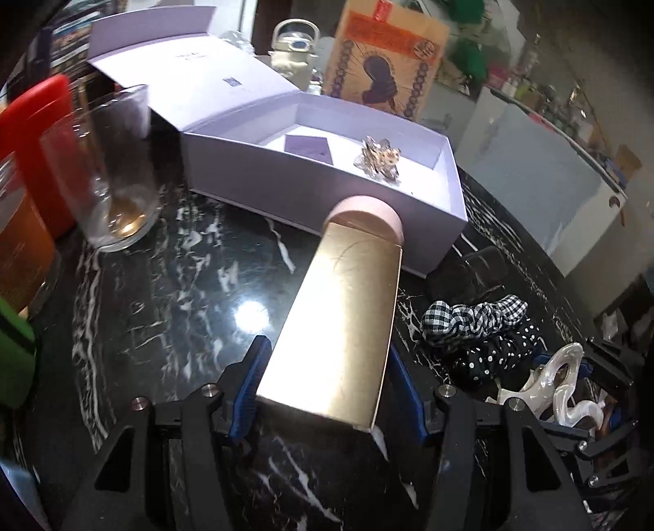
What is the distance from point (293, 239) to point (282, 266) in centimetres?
2.7

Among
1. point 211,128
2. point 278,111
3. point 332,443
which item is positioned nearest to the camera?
point 332,443

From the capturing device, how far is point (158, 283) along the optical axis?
136 mm

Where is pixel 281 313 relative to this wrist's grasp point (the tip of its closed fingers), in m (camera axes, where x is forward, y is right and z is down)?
(0.011, -0.026, -0.014)

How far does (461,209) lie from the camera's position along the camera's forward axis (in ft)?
0.490

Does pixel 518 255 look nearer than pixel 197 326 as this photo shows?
No

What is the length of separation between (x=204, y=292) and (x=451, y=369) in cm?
15.9

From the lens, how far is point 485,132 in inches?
47.41

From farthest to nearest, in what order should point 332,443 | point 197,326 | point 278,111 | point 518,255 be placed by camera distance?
point 278,111
point 518,255
point 197,326
point 332,443

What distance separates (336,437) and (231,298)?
0.097m

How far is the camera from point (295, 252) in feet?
0.564

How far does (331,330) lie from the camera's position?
9.7cm

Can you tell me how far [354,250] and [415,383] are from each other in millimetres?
72

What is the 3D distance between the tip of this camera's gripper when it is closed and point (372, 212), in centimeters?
7.5

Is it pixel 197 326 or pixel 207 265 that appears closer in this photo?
pixel 197 326

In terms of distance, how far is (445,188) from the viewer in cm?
21.1

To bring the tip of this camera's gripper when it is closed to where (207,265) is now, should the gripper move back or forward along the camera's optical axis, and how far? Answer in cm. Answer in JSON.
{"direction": "forward", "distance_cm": 2.2}

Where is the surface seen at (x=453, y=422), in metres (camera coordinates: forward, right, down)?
(0.058, 0.038, 0.043)

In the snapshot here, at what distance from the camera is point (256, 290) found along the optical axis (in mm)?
148

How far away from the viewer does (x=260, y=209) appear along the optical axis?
0.618 ft

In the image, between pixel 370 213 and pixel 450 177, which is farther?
pixel 450 177

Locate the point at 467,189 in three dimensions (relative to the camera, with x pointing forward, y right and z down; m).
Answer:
(0.309, 0.205, -0.126)

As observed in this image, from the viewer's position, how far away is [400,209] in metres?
0.147

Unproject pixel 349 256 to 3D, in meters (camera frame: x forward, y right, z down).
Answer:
(0.124, 0.011, -0.010)

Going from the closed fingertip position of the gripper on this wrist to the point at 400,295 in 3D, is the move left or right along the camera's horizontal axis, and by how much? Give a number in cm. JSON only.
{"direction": "right", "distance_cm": 5.1}

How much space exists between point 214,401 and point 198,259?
111 mm

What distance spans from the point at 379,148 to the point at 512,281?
0.646 feet
